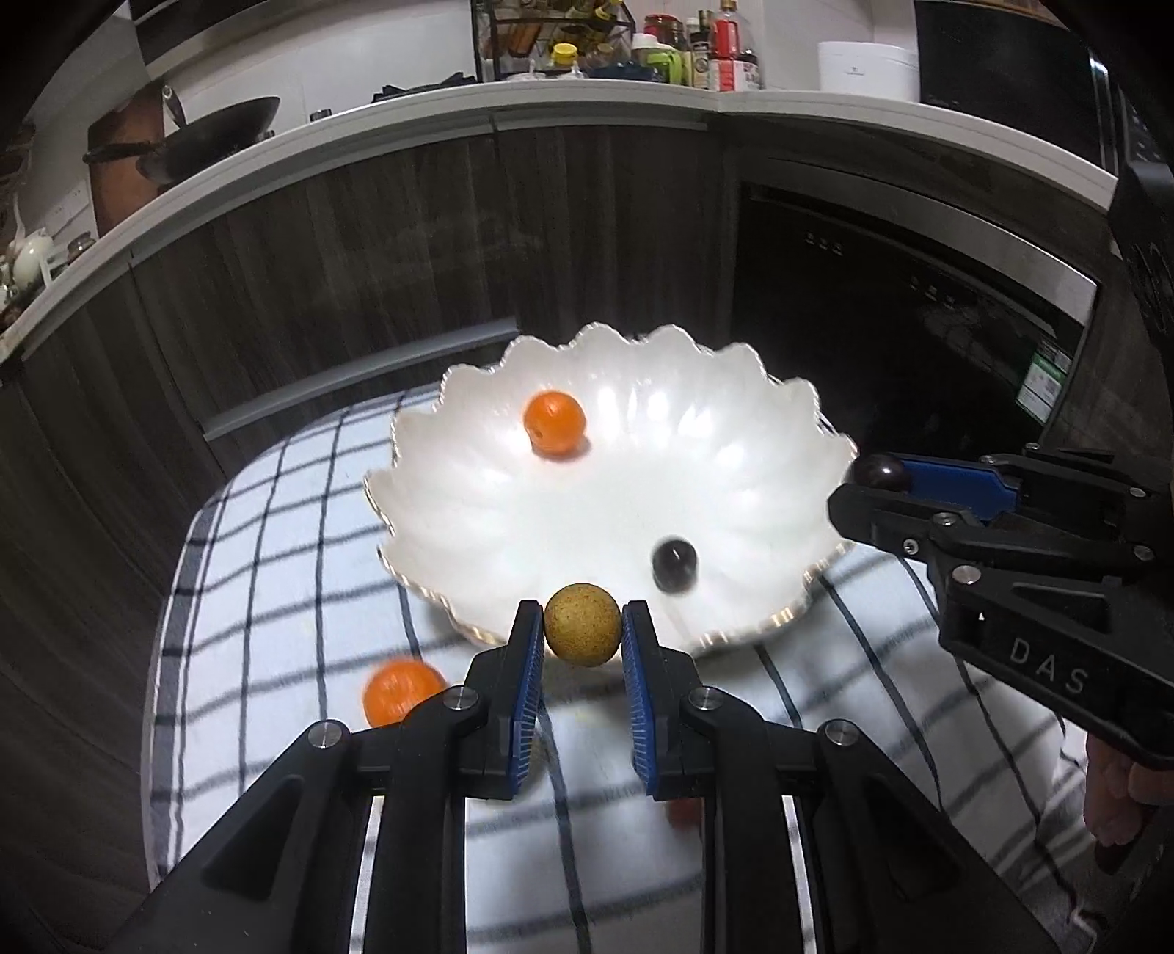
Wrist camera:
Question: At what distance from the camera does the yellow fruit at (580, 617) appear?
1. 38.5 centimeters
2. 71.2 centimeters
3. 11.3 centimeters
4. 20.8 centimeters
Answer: 3.

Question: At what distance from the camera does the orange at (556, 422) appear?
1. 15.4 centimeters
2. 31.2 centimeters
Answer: 2.

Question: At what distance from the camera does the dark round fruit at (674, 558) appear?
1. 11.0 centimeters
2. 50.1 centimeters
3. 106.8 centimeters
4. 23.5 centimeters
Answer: 4.

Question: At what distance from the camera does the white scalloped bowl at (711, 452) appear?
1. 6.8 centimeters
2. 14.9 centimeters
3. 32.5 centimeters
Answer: 3.

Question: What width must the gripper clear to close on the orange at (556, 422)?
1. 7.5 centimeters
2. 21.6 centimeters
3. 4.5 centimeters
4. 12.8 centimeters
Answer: 3.

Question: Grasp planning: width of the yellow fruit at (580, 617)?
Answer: 2.0 centimeters

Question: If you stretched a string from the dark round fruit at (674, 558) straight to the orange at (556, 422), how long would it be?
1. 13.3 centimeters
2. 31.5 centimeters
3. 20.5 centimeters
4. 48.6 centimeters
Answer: 1.

